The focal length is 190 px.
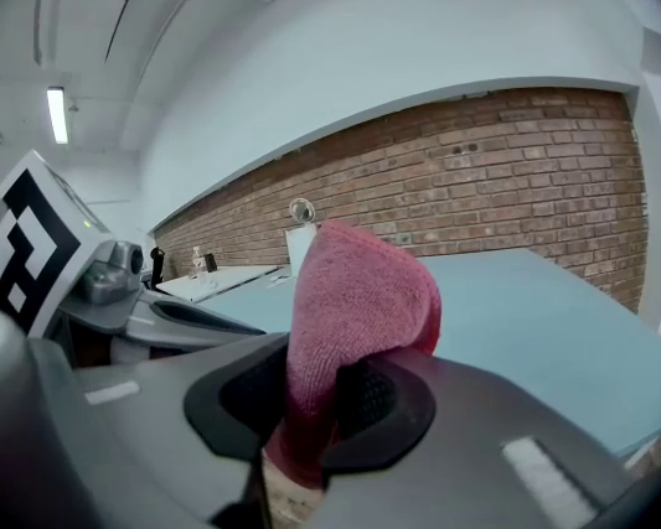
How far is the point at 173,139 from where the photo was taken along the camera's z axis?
4.583 feet

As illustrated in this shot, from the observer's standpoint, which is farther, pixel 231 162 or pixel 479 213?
pixel 231 162

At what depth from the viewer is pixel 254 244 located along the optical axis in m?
1.302

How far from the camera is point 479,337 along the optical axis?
26.9cm

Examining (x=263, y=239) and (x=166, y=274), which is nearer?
(x=263, y=239)

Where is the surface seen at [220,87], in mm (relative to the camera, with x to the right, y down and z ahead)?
(-846, -1367, 923)

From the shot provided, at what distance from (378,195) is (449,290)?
548mm

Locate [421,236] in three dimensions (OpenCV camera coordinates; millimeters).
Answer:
(404, -120, 789)

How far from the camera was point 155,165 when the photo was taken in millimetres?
1777

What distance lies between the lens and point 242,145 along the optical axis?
96.8 cm

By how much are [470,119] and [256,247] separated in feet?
4.765

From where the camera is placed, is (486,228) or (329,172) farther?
(329,172)

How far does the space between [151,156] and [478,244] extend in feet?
12.654

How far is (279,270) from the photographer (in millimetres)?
1006

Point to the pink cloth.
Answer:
(356, 300)

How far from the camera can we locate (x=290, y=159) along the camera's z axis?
3.239ft

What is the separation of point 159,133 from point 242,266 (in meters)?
2.466

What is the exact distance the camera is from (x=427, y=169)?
0.701m
